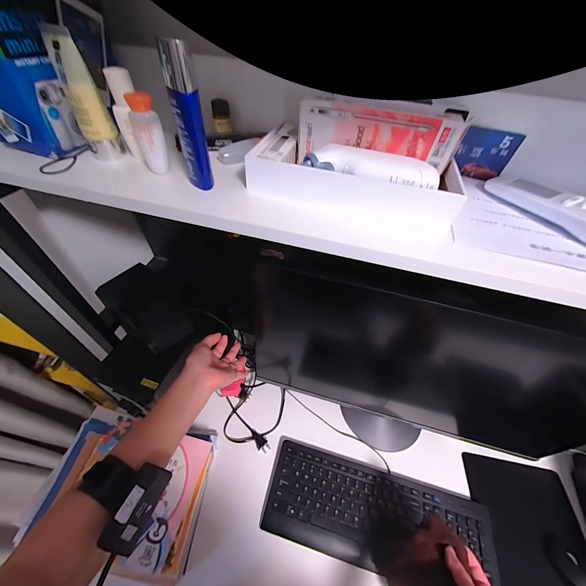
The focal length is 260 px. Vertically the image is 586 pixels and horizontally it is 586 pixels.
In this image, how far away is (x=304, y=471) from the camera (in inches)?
20.67

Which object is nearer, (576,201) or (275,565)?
(576,201)

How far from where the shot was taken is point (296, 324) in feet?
2.272

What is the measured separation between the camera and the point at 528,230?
247 millimetres

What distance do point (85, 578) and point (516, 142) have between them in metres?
0.615

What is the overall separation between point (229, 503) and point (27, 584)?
342 millimetres

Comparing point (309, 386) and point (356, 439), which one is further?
point (309, 386)

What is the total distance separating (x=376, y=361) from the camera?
0.689 m

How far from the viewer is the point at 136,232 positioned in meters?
0.502

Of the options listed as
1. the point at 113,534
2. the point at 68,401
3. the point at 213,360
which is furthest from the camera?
the point at 68,401

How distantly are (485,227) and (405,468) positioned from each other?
565 millimetres

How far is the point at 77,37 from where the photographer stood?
0.865 ft

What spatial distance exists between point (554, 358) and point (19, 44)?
39.49 inches

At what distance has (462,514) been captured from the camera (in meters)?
0.494

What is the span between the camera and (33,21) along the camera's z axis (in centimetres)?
22.8

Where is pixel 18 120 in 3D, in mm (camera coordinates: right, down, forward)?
(-270, -170, 253)

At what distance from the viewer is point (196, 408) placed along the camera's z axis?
0.349 metres

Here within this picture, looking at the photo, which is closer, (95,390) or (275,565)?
(275,565)

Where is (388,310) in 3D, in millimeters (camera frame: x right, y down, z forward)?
(249, 46, 672)

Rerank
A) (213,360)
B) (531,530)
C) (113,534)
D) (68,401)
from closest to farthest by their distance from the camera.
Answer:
(113,534)
(213,360)
(531,530)
(68,401)

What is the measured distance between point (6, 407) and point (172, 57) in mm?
1026

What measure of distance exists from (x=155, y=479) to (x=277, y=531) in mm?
348

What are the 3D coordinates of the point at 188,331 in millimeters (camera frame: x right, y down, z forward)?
(-190, 70, 468)
